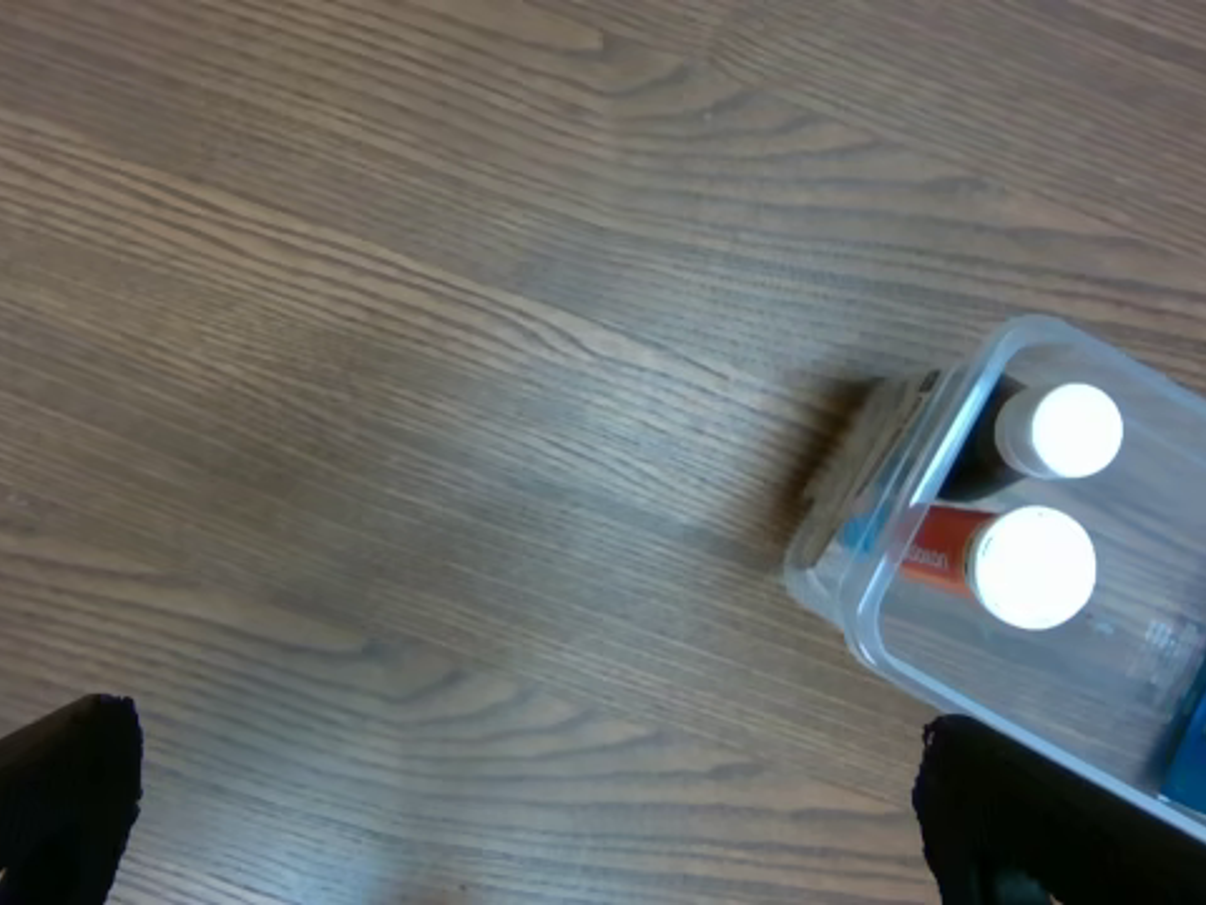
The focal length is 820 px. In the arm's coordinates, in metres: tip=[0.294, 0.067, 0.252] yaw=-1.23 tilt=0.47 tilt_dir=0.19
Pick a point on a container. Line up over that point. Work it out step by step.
Container: at (1202, 511)
Spot straight below the gripper: (479, 535)
Gap right in the image ≈ 0.336 m
Gap up in the image ≈ 0.011 m
Image right, in the arm's axes = (cos(yaw), sin(yaw)) = (cos(-1.23), sin(-1.23)) = (0.334, -0.942)
Image up, in the arm's axes = (-sin(yaw), cos(yaw)) = (0.942, 0.334)
Move = gap right · image right + gap up · image up = 0.336 · (0.334, -0.942) + 0.011 · (0.942, 0.334) = (0.123, -0.313) m
Goal = tip + move = (0.294, 0.067) + (0.123, -0.313) = (0.417, -0.246) m
Distance to move = √(0.123² + (-0.313)²) = 0.336 m
Lined up before moving (within 0.02 m)? 0.336 ≥ 0.02, so no
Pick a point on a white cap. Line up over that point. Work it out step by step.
White cap: at (1033, 556)
Spot straight below the gripper: (479, 535)
Gap right in the image ≈ 0.150 m
Gap up in the image ≈ 0.007 m (as if seen from straight overhead; perspective puts the point's pixel below the landing spot)
Image right, in the arm's axes = (cos(yaw), sin(yaw)) = (cos(-1.23), sin(-1.23)) = (0.334, -0.942)
Image up, in the arm's axes = (-sin(yaw), cos(yaw)) = (0.942, 0.334)
Move = gap right · image right + gap up · image up = 0.150 · (0.334, -0.942) + 0.007 · (0.942, 0.334) = (0.057, -0.139) m
Goal = tip + move = (0.294, 0.067) + (0.057, -0.139) = (0.351, -0.072) m
Distance to move = √(0.057² + (-0.139)²) = 0.150 m
Lined up before moving (within 0.02 m)? 0.150 ≥ 0.02, so no
